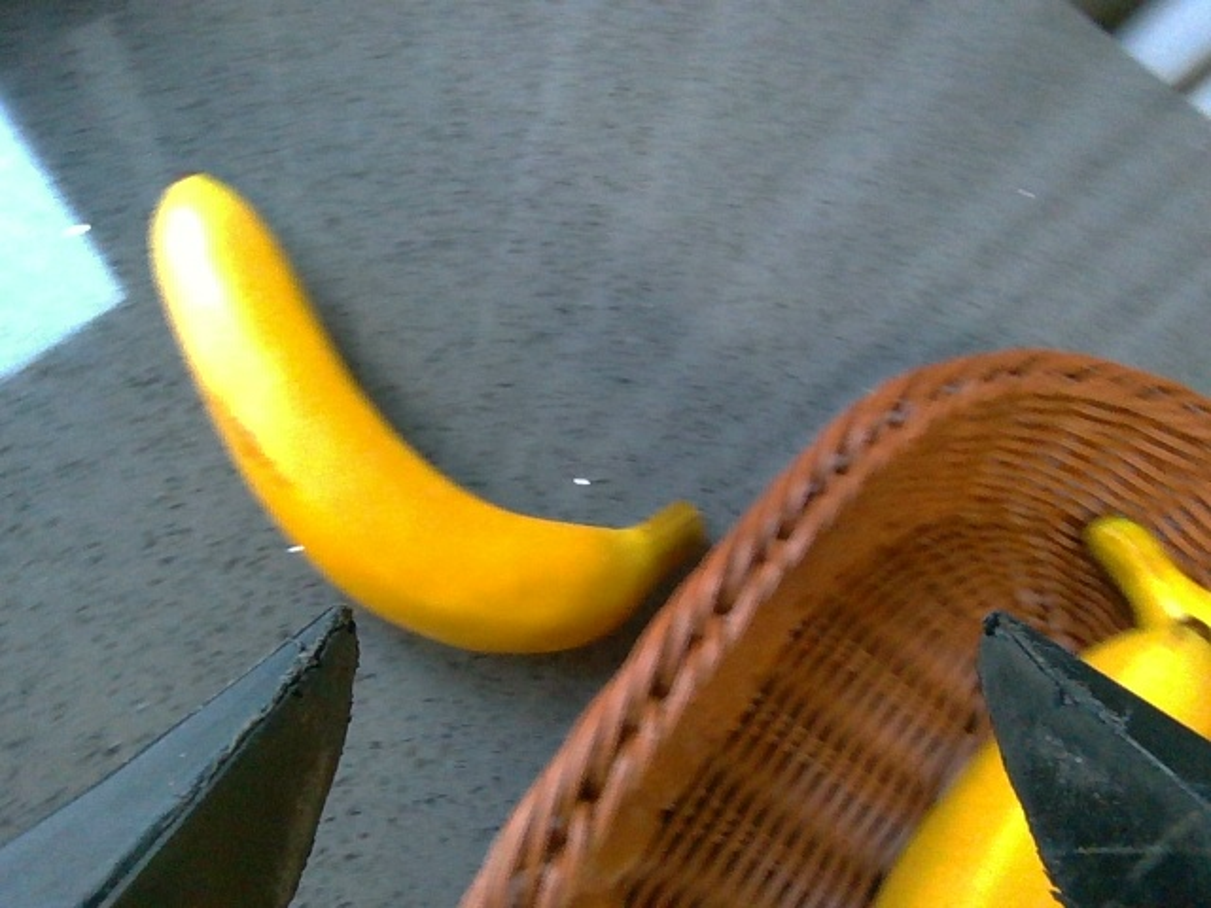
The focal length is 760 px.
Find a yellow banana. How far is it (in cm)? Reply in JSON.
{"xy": [456, 568], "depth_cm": 18.7}
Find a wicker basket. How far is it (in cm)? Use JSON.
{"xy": [791, 710], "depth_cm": 21.9}
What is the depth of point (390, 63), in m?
0.277
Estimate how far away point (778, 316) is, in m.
0.282
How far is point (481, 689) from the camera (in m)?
0.211
